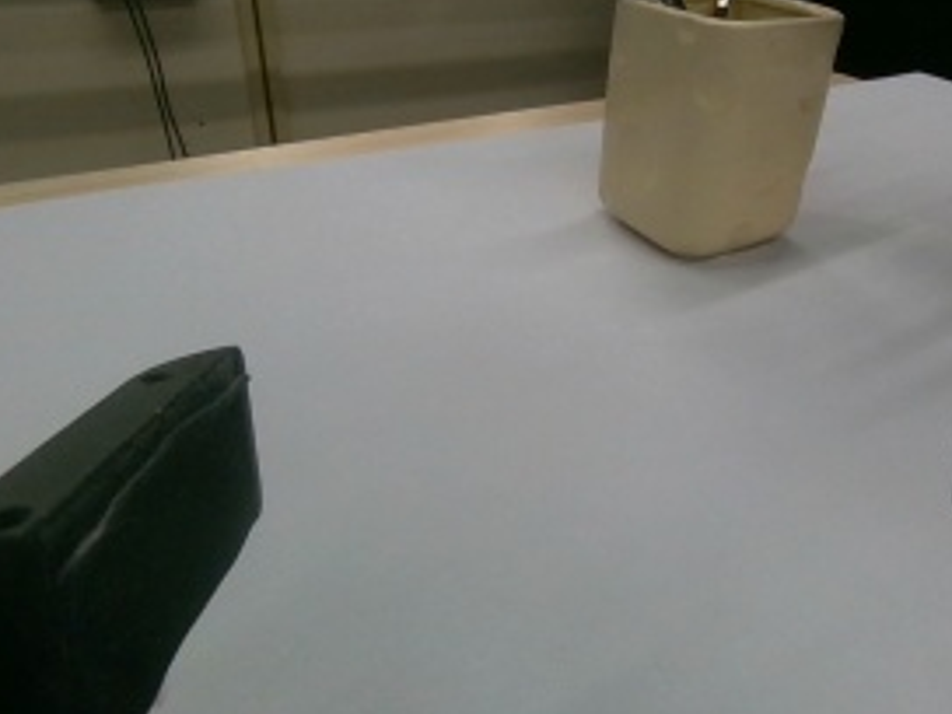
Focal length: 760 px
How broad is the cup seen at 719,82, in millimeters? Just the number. 98
